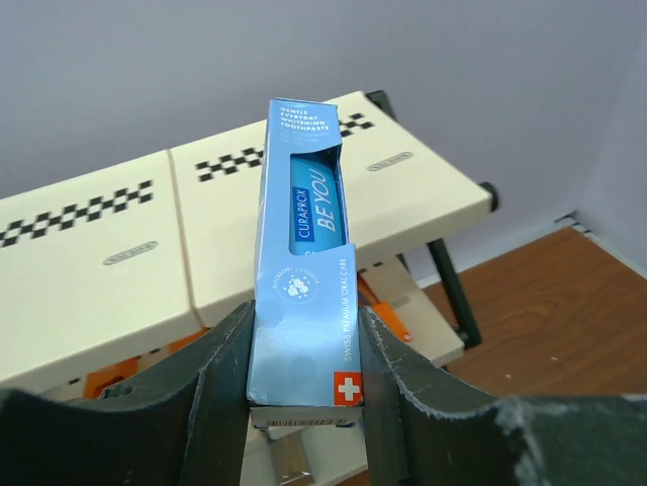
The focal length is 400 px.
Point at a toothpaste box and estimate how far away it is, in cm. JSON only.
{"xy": [304, 380], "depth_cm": 12.8}
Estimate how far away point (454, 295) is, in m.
0.444
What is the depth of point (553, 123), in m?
0.701
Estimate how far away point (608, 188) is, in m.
0.813
